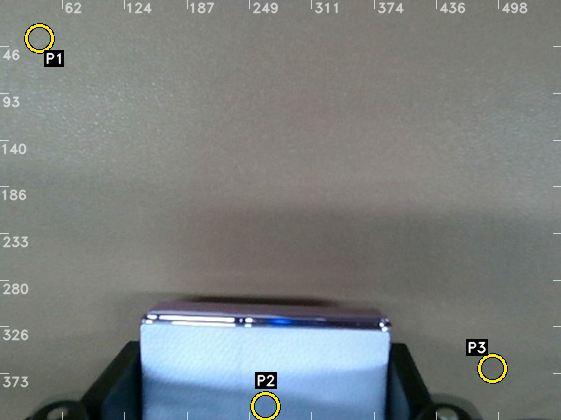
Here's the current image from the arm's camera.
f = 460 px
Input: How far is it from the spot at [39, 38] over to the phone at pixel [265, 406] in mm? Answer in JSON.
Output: {"estimate_mm": 141}
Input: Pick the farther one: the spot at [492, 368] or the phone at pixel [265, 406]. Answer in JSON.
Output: {"estimate": "spot at [492, 368]"}
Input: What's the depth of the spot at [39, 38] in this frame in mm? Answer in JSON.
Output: {"estimate_mm": 154}
